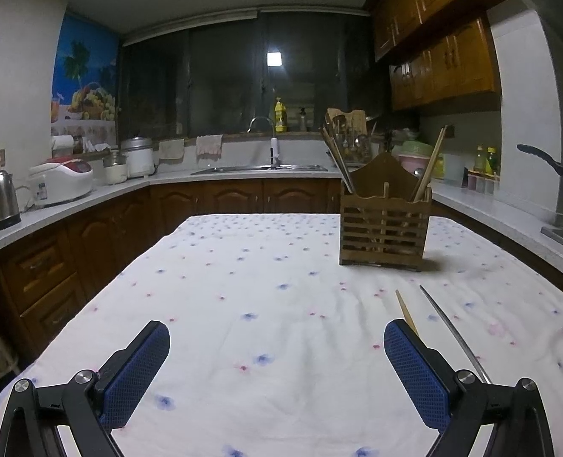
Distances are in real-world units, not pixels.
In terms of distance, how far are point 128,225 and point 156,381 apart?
1.29m

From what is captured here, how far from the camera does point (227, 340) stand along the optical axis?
0.25m

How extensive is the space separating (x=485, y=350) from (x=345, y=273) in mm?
238

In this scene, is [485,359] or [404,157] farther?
[404,157]

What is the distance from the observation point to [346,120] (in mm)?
1648

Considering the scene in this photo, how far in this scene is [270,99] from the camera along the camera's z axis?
1.94m

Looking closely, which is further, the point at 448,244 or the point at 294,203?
the point at 294,203

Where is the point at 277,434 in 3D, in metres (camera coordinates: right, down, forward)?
(-0.002, 0.146, 0.144)

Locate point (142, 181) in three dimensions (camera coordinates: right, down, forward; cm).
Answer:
(-84.7, -30.2, 143.6)

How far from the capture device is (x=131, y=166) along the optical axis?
5.185 feet

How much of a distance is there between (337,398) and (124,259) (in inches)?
53.06

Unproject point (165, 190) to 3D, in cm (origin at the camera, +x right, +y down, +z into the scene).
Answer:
(-68.9, -23.7, 144.8)

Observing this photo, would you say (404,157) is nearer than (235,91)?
Yes

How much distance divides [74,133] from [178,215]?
43.87 inches

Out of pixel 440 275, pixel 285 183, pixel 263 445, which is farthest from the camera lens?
pixel 285 183

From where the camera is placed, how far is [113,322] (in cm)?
25.5

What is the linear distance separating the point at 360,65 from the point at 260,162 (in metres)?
1.21

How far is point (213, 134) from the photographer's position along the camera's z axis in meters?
2.04

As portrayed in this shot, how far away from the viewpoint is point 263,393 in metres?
0.18

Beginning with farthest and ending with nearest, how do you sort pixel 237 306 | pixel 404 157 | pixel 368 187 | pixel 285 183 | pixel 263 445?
1. pixel 404 157
2. pixel 285 183
3. pixel 368 187
4. pixel 237 306
5. pixel 263 445

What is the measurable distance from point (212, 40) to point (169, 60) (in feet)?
1.42

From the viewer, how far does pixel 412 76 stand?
4.528 feet

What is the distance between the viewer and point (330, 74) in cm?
187.8
